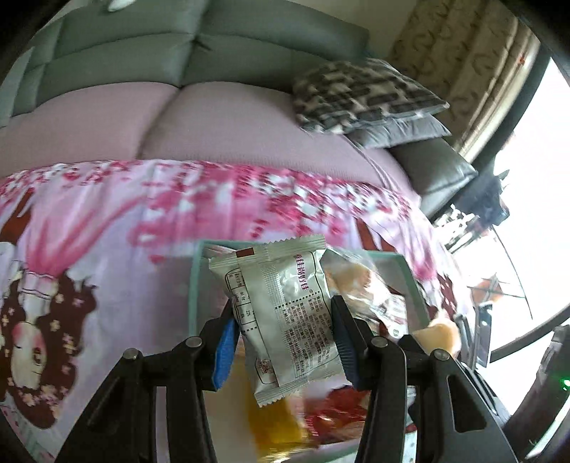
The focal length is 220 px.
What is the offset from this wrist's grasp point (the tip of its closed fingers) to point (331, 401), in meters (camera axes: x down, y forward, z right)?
(0.102, 0.023, 0.042)

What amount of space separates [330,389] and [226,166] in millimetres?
340

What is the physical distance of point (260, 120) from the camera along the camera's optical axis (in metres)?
0.45

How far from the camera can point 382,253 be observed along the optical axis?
0.965 feet

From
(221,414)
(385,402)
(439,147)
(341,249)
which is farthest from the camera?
(439,147)

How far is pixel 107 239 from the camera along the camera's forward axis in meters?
0.19

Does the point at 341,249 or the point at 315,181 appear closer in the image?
the point at 341,249

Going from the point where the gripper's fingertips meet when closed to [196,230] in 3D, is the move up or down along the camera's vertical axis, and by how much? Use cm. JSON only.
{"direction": "up", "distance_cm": 5.2}

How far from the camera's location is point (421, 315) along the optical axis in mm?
260

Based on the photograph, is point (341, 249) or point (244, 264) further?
point (341, 249)

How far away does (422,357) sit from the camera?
6.9 cm

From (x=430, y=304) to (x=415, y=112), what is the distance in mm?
469

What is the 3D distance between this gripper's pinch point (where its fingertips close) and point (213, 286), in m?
0.09

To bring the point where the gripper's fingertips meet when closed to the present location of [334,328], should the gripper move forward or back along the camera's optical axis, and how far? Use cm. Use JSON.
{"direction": "back", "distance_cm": 2.3}

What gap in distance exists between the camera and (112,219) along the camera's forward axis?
0.21m

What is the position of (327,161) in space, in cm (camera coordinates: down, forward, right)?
(-18.2, 44.6, 9.5)

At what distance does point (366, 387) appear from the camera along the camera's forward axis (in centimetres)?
6.4

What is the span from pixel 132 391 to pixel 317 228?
0.29 meters

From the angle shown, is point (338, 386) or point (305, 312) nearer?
point (305, 312)

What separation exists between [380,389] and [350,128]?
1.938ft

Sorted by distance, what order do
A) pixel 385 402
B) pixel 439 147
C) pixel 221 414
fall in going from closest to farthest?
pixel 385 402 → pixel 221 414 → pixel 439 147

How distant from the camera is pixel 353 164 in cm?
48.4

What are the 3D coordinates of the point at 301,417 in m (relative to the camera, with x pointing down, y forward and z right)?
(0.128, 0.125, 0.013)

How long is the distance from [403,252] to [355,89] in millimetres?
424

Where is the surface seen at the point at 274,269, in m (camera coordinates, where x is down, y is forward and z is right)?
(0.013, 0.112, -0.005)

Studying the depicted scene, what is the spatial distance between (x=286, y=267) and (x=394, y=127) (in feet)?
2.07

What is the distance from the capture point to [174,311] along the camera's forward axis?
0.19 m
